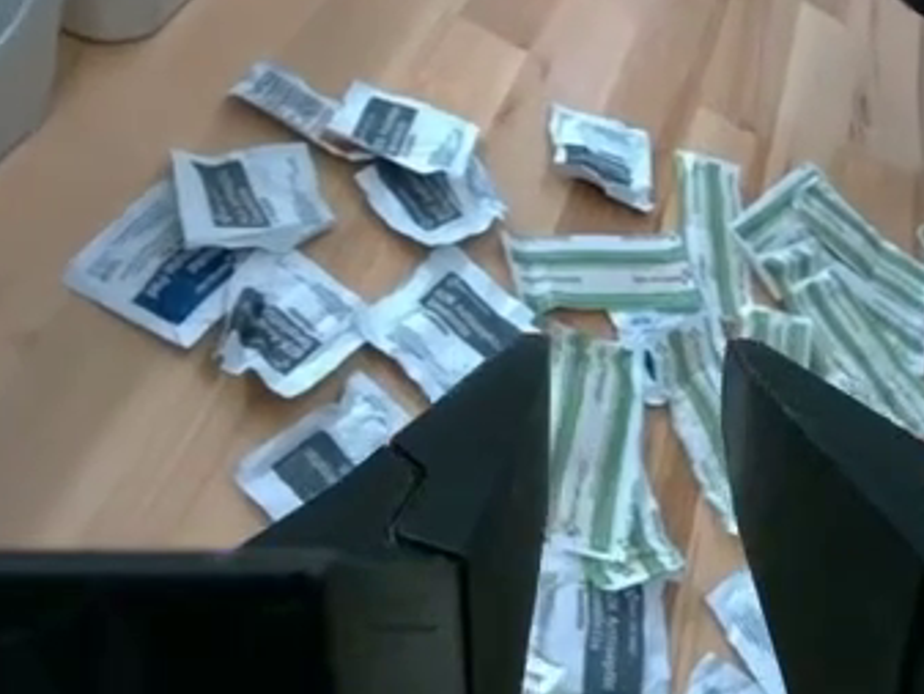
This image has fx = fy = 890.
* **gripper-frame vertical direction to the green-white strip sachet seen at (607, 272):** down
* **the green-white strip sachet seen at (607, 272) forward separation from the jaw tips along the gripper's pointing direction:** 24 cm
